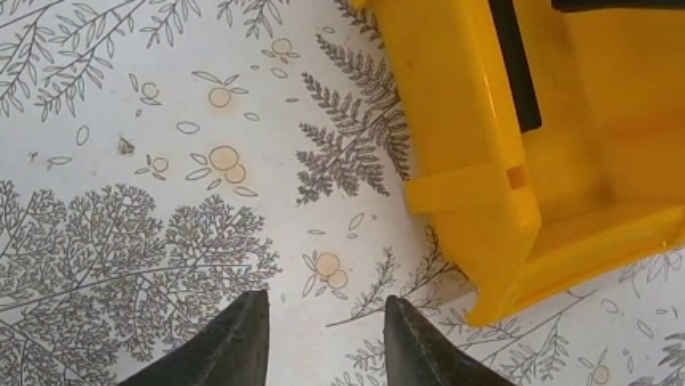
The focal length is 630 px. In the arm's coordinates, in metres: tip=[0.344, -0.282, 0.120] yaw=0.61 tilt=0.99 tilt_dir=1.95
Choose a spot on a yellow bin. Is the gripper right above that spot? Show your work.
Yellow bin: at (657, 125)
Spot straight below the gripper: (238, 297)
Offset right in the image ≈ 0.174 m
Offset up in the image ≈ 0.076 m
Image right, in the arm's axes = (cos(yaw), sin(yaw)) = (cos(0.61), sin(0.61)) = (0.820, 0.573)
Image up, in the arm's axes = (-sin(yaw), cos(yaw)) = (-0.573, 0.820)
Move = offset right × image right + offset up × image up = 0.174 × (0.820, 0.573) + 0.076 × (-0.573, 0.820) = (0.099, 0.162) m
Goal = tip + move = (0.344, -0.282) + (0.099, 0.162) = (0.443, -0.120) m
Distance to move = √(0.099² + 0.162²) = 0.190 m
Lined up (within 0.02 m)? 0.190 ≥ 0.02, so no
